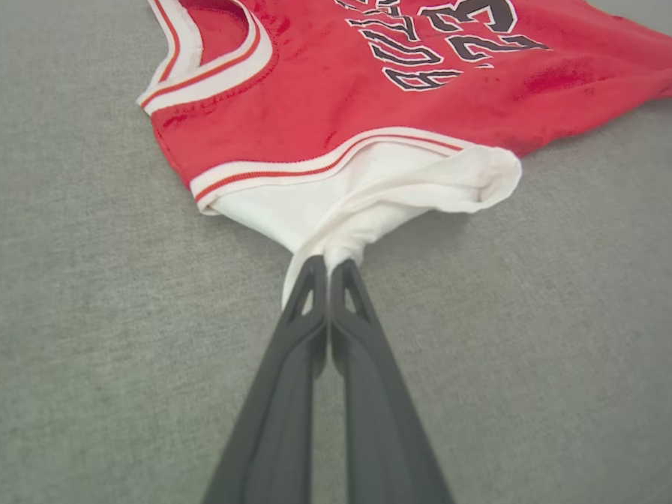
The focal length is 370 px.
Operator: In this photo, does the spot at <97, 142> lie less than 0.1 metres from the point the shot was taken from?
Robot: Nope.
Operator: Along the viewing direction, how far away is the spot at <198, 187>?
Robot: Roughly 0.172 metres.
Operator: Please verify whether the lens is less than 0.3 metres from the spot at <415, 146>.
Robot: Yep.
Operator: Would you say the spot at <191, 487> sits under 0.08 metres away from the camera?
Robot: Nope.
